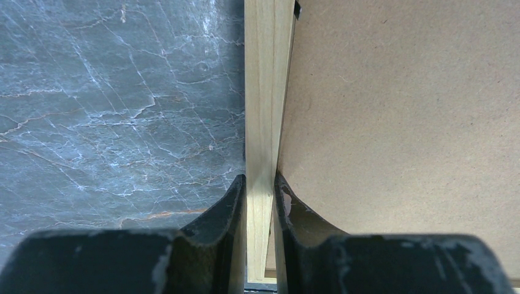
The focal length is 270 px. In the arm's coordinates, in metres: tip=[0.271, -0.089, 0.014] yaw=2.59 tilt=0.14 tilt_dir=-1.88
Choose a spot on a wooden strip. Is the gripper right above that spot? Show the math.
Wooden strip: pixel (270, 18)
Spot straight below the gripper: (260, 180)
Error right in the image ≈ 0.004 m
Error up in the image ≈ 0.088 m
Image right, in the arm's axes = (cos(yaw), sin(yaw)) = (cos(2.59), sin(2.59)) = (-0.852, 0.524)
Image up, in the arm's axes = (-sin(yaw), cos(yaw)) = (-0.524, -0.852)
Move = error right × image right + error up × image up = 0.004 × (-0.852, 0.524) + 0.088 × (-0.524, -0.852) = (-0.050, -0.073) m
Target = tip + move = (0.271, -0.089) + (-0.050, -0.073) = (0.221, -0.162) m
Length of the move = √((-0.050)² + (-0.073)²) = 0.088 m
Lined up (within 0.02 m)? 0.088 ≥ 0.02, so no
